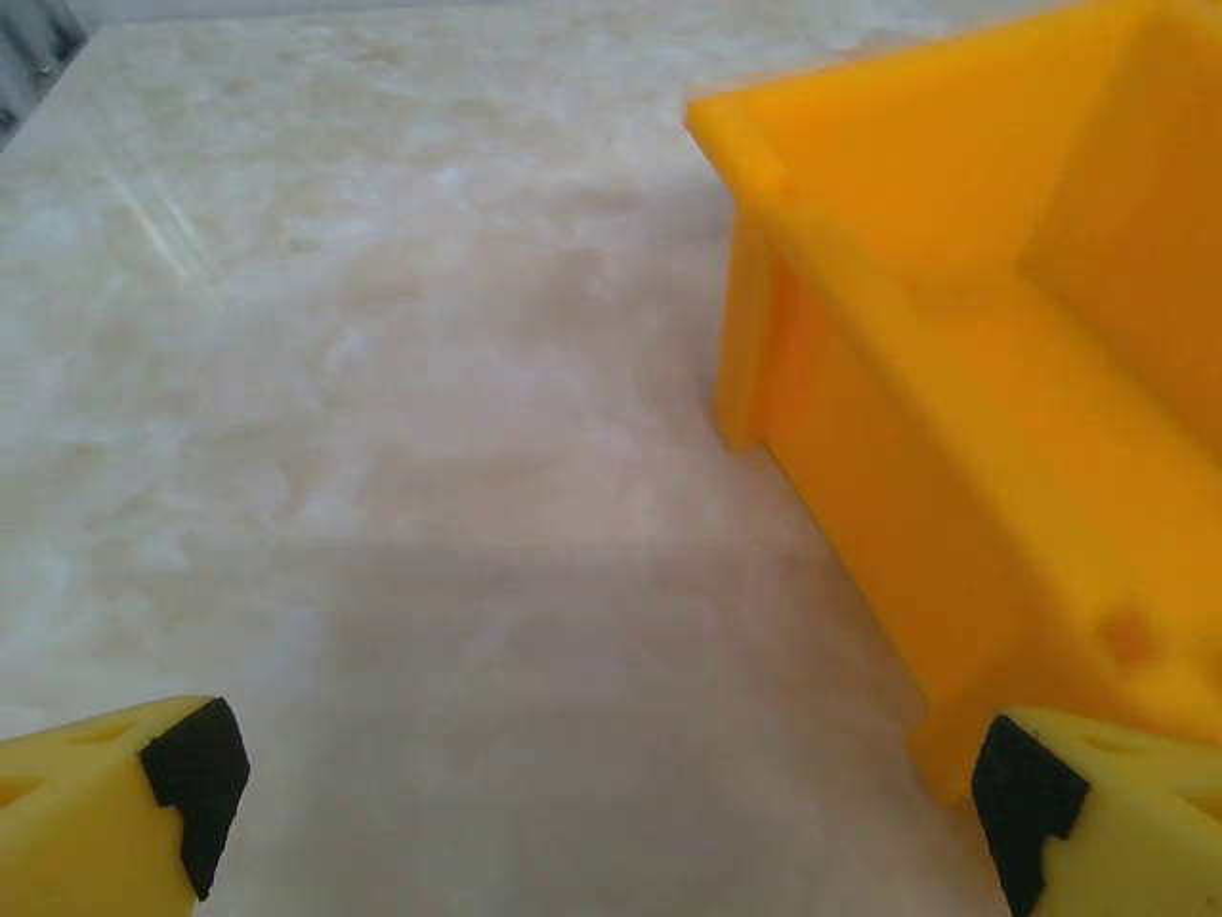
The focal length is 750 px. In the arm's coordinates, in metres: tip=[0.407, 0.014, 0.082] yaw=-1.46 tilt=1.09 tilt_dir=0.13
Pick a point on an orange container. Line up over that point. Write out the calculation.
Orange container: at (974, 335)
Going straight down, the gripper lands at: (615, 841)
Offset right in the image ≈ 0.104 m
Offset up in the image ≈ 0.129 m
Image right, in the arm's axes = (cos(yaw), sin(yaw)) = (cos(-1.46), sin(-1.46)) = (0.111, -0.994)
Image up, in the arm's axes = (-sin(yaw), cos(yaw)) = (0.994, 0.111)
Move = offset right * image right + offset up * image up = 0.104 * (0.111, -0.994) + 0.129 * (0.994, 0.111) = (0.140, -0.089) m
Goal = tip + move = (0.407, 0.014) + (0.140, -0.089) = (0.547, -0.075) m
Length of the move = sqrt(0.140^2 + (-0.089)^2) = 0.166 m
Lined up to begin with (within 0.02 m)? 0.166 >= 0.02, so no
